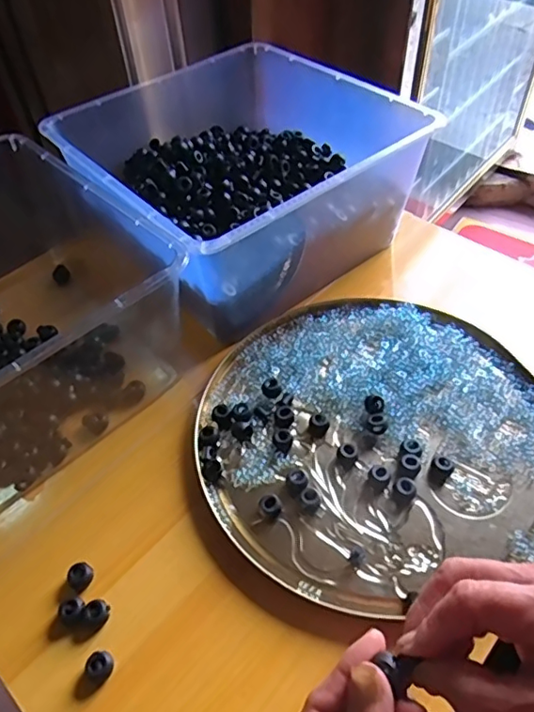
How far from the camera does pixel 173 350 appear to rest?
535 millimetres

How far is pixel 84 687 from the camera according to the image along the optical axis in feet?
1.157

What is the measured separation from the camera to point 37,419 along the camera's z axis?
1.570 feet

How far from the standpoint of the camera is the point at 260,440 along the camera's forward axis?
463 millimetres

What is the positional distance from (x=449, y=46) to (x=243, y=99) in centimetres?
43.9

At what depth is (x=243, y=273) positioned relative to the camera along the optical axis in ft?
1.615

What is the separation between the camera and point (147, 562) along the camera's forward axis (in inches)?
15.95

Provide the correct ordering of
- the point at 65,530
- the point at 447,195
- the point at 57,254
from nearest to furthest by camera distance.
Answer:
the point at 65,530, the point at 57,254, the point at 447,195

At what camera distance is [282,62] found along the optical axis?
2.173 ft

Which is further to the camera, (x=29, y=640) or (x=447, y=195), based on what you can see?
(x=447, y=195)

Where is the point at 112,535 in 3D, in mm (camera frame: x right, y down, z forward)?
(-119, 139, 423)

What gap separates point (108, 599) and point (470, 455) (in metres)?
0.297

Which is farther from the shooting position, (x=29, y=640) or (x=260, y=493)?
(x=260, y=493)

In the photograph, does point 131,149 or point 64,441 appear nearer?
point 64,441

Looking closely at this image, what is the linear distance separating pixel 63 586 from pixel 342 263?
404 millimetres

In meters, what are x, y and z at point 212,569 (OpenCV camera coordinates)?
(-0.040, 0.157, 0.402)

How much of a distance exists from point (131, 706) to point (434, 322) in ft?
1.306

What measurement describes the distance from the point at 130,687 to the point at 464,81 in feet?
3.670

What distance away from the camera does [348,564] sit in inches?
15.58

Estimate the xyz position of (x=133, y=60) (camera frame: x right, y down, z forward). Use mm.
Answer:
(-154, -340, 630)

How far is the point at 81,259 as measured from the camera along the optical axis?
2.023 feet

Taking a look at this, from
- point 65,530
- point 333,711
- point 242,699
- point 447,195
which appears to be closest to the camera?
point 333,711

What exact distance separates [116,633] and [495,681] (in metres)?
0.245
